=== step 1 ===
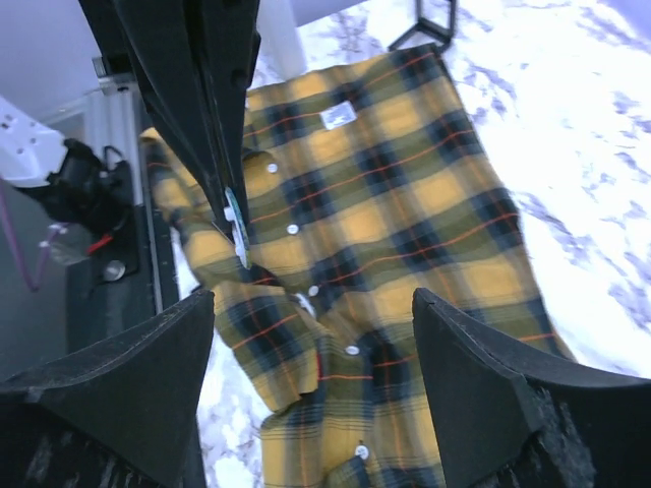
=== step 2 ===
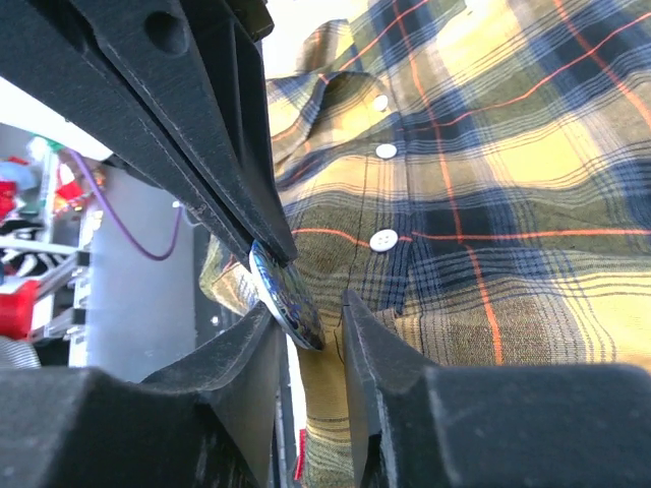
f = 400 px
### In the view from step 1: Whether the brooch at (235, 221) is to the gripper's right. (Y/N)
N

